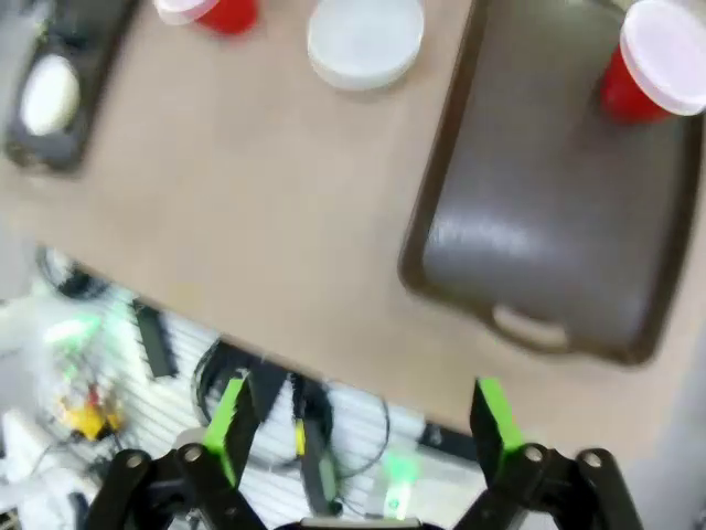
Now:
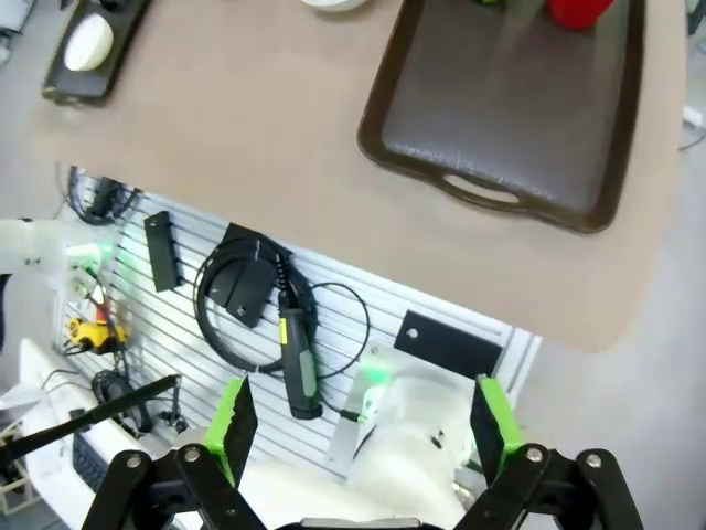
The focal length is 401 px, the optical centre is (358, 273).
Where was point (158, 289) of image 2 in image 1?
[151, 380]
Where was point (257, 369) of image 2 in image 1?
[270, 468]
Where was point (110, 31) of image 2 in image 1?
[75, 82]
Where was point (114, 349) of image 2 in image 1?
[106, 436]
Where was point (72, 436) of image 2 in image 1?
[69, 515]
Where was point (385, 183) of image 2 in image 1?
[426, 315]
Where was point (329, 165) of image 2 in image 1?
[359, 289]
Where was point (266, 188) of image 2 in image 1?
[283, 310]
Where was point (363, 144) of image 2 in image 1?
[405, 275]
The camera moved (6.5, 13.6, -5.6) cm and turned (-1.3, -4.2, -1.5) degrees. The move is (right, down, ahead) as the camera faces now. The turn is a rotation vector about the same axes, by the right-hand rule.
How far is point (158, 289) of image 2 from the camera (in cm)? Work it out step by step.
Match in image 1: (151, 380)
Lens distortion: too large to triangulate
Depth ~ 70.6 cm
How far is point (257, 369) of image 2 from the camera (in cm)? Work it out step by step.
Match in image 1: (270, 468)
Lens distortion: too large to triangulate
Depth ~ 66.6 cm
